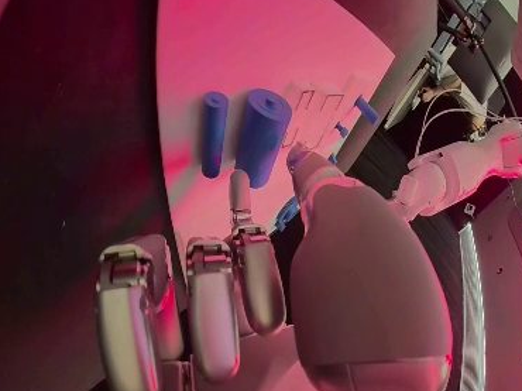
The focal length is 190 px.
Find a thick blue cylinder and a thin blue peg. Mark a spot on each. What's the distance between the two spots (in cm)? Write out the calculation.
Thick blue cylinder: at (261, 134), depth: about 12.3 cm
Thin blue peg: at (213, 133), depth: about 10.6 cm
Gap across the image: about 2.7 cm
Depth gap = 12.3 - 10.6 = 1.7 cm
Straight-line distance = sqrt(gap across the image^2 + depth gap^2) = sqrt(2.7^2 + 1.7^2) = 3.2 cm
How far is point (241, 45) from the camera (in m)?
0.091
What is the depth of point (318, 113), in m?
0.183
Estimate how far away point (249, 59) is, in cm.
10.1
